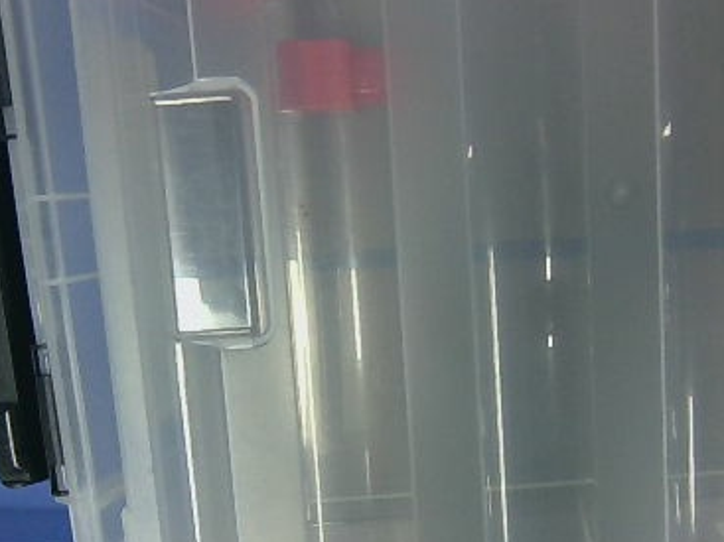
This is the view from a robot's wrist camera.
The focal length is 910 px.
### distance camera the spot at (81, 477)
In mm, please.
About 311 mm.

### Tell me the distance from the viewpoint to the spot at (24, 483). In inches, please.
13.1 in from the camera.

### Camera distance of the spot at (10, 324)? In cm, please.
The camera is 32.8 cm from the spot at (10, 324).

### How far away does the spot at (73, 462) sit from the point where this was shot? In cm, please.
Roughly 31.0 cm.

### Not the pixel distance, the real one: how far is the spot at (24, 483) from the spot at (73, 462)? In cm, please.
They're about 3.5 cm apart.

